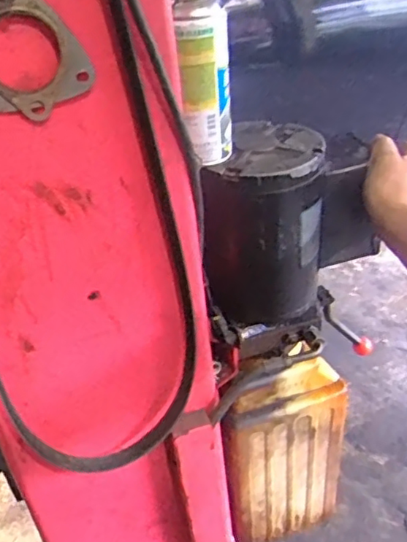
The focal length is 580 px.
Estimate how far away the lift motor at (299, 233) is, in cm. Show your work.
Edge pixels: (271, 121), (271, 326)
True size ≈ 25.8 cm
Apparent size = 326 - 121 = 205 px
Distance = focal length * true size / apparent size = 580 * 25.8 / 205 = 73.0 cm
